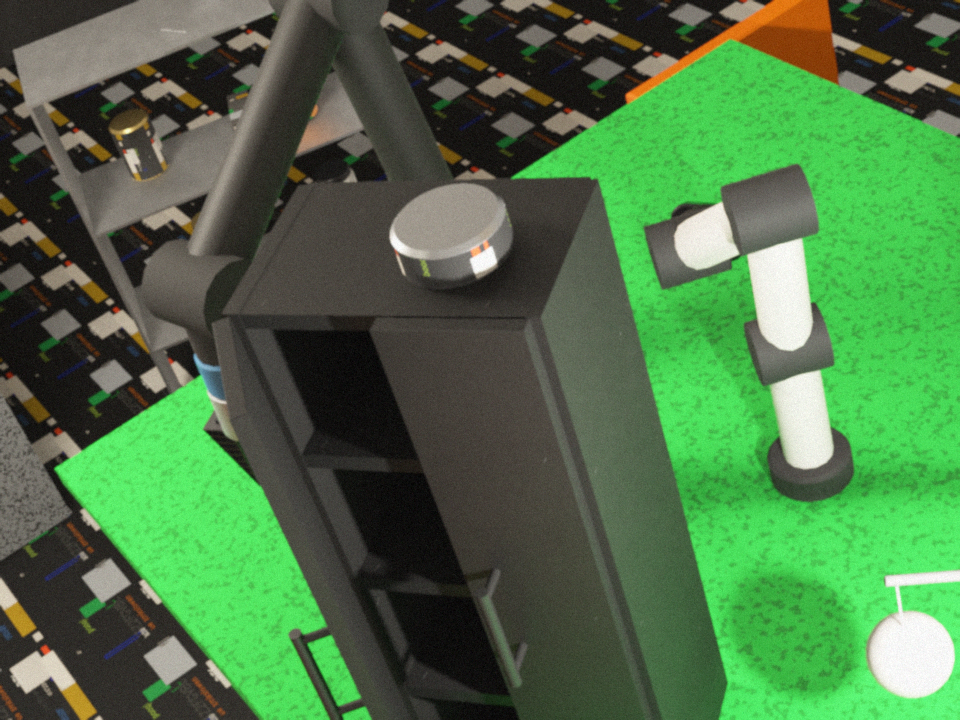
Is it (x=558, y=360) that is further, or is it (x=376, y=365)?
(x=376, y=365)

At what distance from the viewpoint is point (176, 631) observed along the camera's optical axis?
10.000 ft

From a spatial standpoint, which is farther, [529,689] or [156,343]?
[156,343]

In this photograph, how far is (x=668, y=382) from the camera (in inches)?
78.99

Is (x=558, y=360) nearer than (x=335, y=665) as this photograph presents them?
Yes

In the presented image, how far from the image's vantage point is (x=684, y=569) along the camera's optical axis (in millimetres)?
1522

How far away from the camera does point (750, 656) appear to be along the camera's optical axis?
1685 millimetres

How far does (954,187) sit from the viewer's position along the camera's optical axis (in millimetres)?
2139

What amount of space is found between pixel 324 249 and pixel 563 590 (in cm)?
32.4

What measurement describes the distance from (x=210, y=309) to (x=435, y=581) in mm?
379

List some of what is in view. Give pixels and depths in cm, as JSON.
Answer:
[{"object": "ball", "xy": [909, 654], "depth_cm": 132.0}]

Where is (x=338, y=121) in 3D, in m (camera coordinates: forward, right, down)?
(3.114, -0.252, -0.425)

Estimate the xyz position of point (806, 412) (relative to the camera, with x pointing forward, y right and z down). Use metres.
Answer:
(1.751, 0.327, 0.053)

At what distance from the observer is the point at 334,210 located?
1.349 m

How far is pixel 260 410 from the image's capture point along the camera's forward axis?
126.4cm

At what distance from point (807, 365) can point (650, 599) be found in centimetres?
37.8

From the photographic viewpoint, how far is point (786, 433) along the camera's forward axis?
1.781m

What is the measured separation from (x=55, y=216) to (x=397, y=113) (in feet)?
8.443
